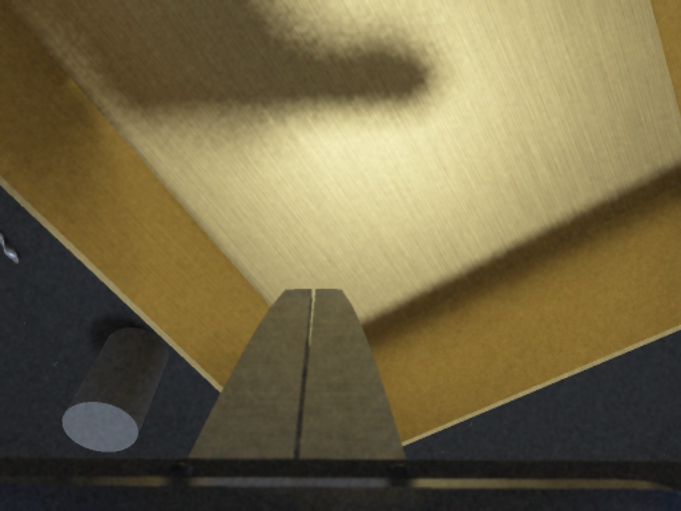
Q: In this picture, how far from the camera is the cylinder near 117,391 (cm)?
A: 23.4
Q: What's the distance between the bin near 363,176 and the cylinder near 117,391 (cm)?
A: 15.4
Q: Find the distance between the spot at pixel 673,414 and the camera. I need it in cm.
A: 32.0
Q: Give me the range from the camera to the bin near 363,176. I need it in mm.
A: 227
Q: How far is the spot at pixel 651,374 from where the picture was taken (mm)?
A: 301
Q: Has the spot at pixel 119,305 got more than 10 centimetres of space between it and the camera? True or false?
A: true
